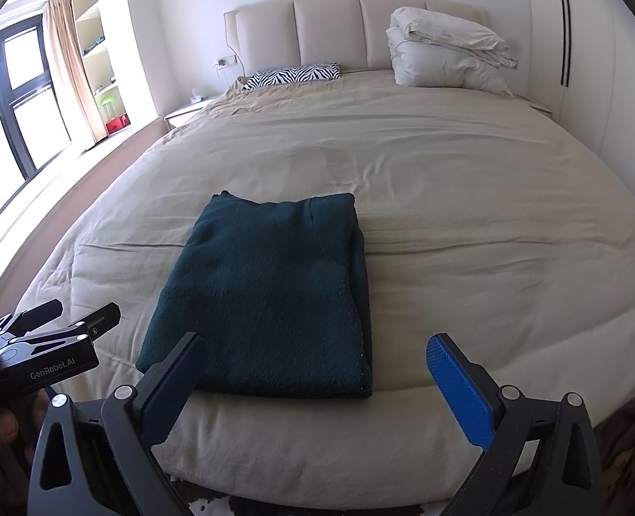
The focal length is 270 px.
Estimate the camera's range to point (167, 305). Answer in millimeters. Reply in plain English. That's 226 mm.
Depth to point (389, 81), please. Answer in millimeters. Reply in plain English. The camera is 1138 mm from point (389, 81).
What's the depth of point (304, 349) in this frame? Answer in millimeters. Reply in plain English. The depth is 188 mm.
